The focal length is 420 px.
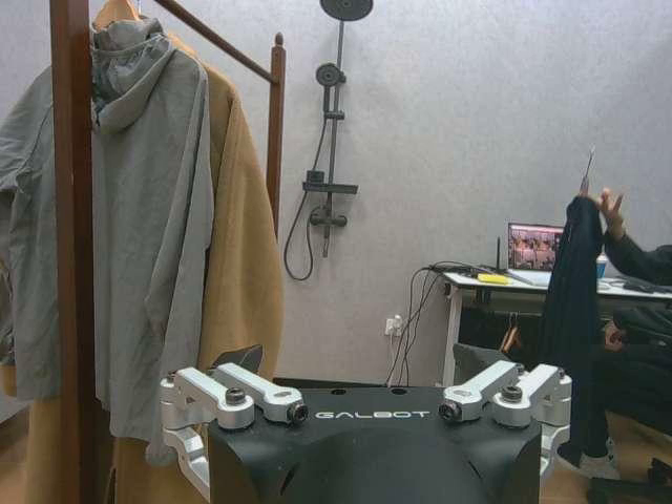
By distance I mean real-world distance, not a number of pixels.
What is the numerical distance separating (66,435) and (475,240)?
1.980 metres

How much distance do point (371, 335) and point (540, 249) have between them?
970 millimetres

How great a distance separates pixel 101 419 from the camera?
76.1 cm

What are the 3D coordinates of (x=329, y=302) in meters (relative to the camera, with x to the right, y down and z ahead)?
(-0.046, 0.247, 2.262)

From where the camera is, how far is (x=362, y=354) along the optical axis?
2294 millimetres

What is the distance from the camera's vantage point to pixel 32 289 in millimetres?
685

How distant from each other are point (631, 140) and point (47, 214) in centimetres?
256.0

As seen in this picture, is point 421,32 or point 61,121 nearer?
point 61,121

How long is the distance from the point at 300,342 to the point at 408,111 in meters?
1.364

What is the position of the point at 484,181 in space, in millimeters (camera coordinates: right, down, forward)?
(776, -405, 2181)

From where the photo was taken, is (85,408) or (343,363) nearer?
(85,408)

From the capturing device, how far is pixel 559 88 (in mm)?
2124

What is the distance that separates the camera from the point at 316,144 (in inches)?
85.29

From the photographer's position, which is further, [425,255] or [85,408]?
[425,255]

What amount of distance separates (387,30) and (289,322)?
1610 mm

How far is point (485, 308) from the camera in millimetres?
1788

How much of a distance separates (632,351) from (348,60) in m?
1.782

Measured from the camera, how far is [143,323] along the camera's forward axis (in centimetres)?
66.5

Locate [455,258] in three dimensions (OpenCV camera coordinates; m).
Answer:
(0.633, 0.006, 2.230)

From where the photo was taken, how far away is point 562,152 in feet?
7.092

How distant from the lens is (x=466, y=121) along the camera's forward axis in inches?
84.53
